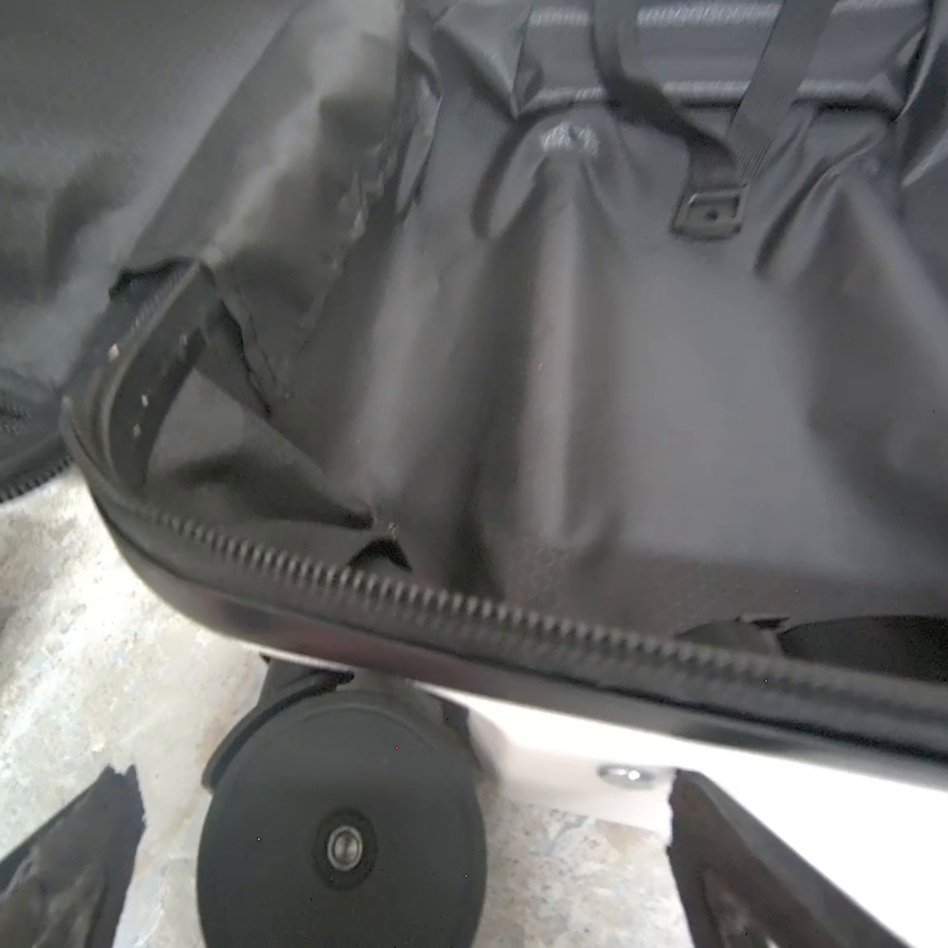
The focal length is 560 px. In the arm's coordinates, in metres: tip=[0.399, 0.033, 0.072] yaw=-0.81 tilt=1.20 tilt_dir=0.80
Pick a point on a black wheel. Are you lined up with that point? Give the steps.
Black wheel: at (347, 842)
Going straight down, the gripper lands at: (406, 829)
Gap right in the image ≈ -0.011 m
Gap up in the image ≈ -0.002 m
Image right, in the arm's axes = (cos(yaw), sin(yaw)) = (cos(-0.81), sin(-0.81)) = (0.689, -0.724)
Image up, in the arm's axes = (-sin(yaw), cos(yaw)) = (0.724, 0.689)
Move = gap right × image right + gap up × image up = -0.011 × (0.689, -0.724) + (-0.002) × (0.724, 0.689) = (-0.009, 0.007) m
Goal = tip + move = (0.399, 0.033) + (-0.009, 0.007) = (0.390, 0.040) m
Distance to move = √((-0.009)² + 0.007²) = 0.011 m
Lined up (within 0.02 m)? 0.011 < 0.02, so yes
